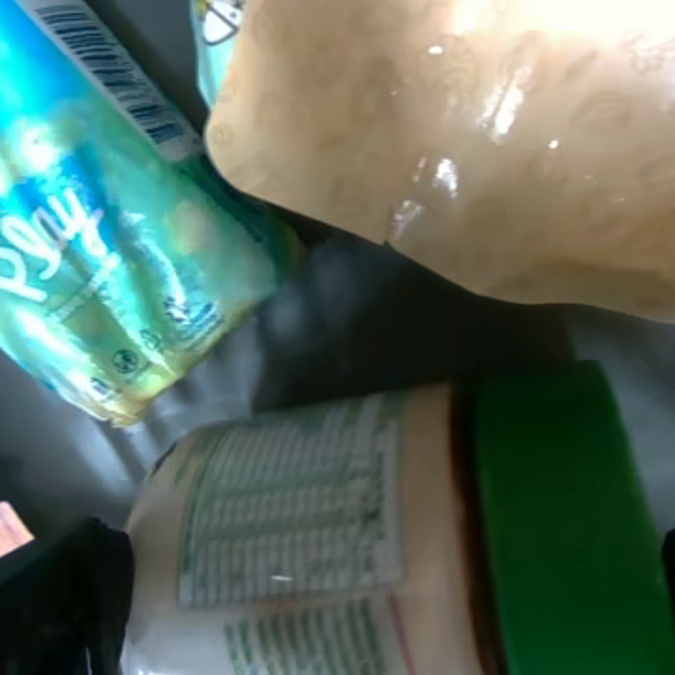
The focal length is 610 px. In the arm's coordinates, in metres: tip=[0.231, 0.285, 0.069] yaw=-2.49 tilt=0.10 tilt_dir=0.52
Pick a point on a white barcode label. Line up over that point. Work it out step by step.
White barcode label: at (96, 62)
Where the gripper would land: (383, 554)
Offset right in the picture ≈ -0.049 m
Offset up in the picture ≈ 0.069 m
Picture right, in the arm's axes = (cos(yaw), sin(yaw)) = (cos(-2.49), sin(-2.49)) = (-0.795, -0.606)
Picture up, in the arm's axes = (-sin(yaw), cos(yaw)) = (0.606, -0.795)
Move = offset right × picture right + offset up × picture up = -0.049 × (-0.795, -0.606) + 0.069 × (0.606, -0.795) = (0.081, -0.025) m
New position = tip + move = (0.231, 0.285) + (0.081, -0.025) = (0.312, 0.260) m
Length of the move = √(0.081² + (-0.025)²) = 0.085 m
Already lined up (within 0.02 m)? 0.085 ≥ 0.02, so no
